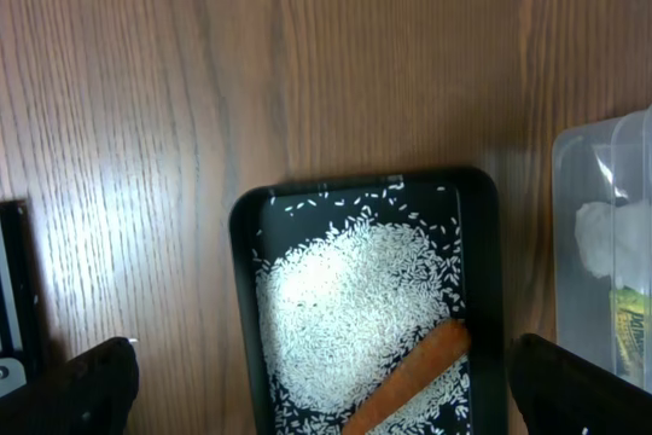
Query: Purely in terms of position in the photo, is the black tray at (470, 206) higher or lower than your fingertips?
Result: Higher
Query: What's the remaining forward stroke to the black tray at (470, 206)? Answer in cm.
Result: Approximately 20.8 cm
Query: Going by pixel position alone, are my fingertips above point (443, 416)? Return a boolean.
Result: True
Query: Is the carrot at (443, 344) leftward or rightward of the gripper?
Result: Right
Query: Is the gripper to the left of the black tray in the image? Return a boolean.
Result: True
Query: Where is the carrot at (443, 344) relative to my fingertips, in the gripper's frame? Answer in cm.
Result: 9.6 cm right / 14.7 cm down / 15.6 cm forward
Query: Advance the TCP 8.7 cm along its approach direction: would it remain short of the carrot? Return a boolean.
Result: True
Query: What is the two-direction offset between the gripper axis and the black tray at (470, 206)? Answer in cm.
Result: 11.8 cm right / 5.4 cm down
